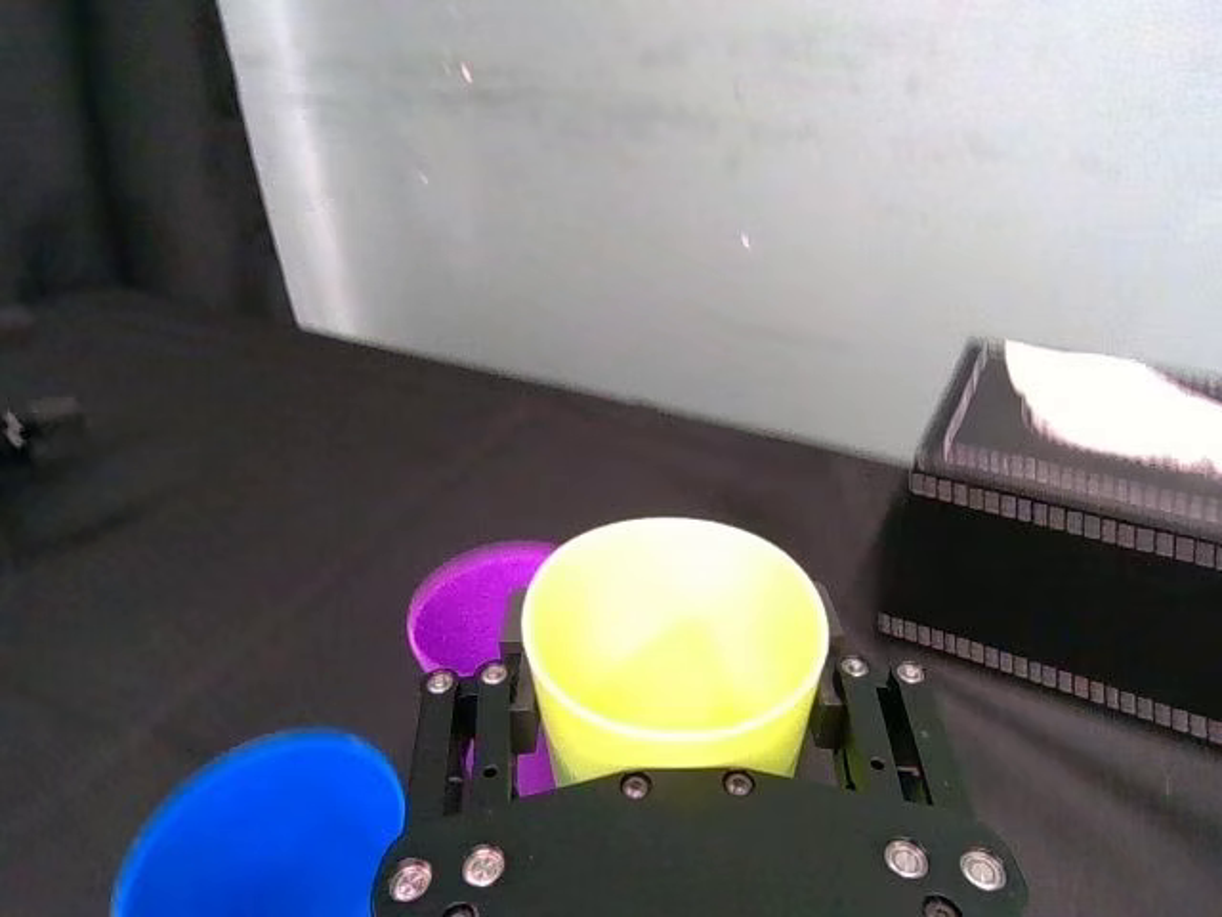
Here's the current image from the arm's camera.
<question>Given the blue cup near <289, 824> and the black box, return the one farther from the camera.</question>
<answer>Farther: the black box</answer>
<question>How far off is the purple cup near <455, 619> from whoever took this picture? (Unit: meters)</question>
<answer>0.257 metres.</answer>
